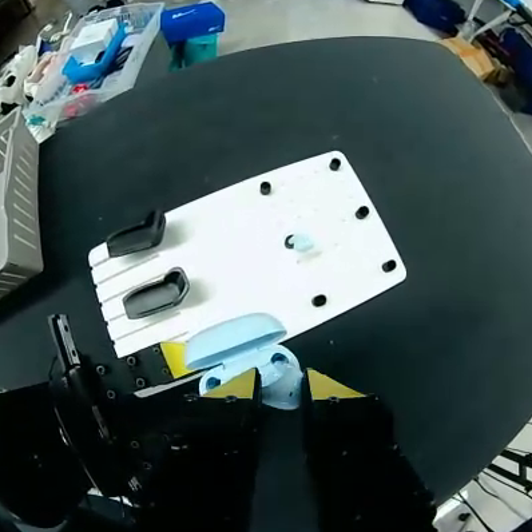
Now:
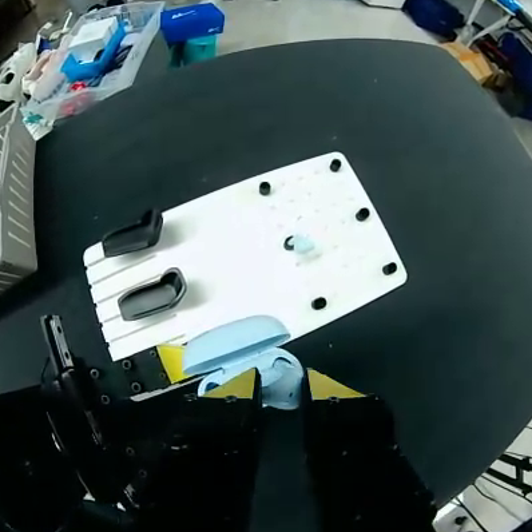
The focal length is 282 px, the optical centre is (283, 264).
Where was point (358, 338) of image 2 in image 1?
[359, 335]
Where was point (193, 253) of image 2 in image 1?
[195, 252]
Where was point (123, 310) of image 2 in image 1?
[128, 309]
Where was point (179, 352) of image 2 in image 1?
[182, 348]
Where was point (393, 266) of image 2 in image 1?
[392, 263]
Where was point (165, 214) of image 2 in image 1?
[167, 215]
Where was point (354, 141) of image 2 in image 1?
[354, 139]
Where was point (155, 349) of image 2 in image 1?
[159, 346]
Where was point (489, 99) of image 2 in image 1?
[491, 95]
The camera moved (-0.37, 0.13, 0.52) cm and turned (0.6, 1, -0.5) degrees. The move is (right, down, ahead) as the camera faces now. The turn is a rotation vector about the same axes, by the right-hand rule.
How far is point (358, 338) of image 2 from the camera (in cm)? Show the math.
Match in image 1: (359, 335)
Lens distortion: small
With the camera's turn undone = (359, 335) rotated by (-0.6, -1, 0.5) degrees = (353, 338)
Disparity in x = 353 - 358 = -5 px, too small to triangulate
Depth: about 25.9 cm
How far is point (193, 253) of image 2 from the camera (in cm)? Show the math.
Match in image 1: (195, 252)
Lens distortion: small
With the camera's turn undone = (195, 252) rotated by (-0.6, -1, 0.5) degrees = (190, 254)
Disparity in x = 190 - 193 = -3 px, too small to triangulate
Depth: about 25.2 cm
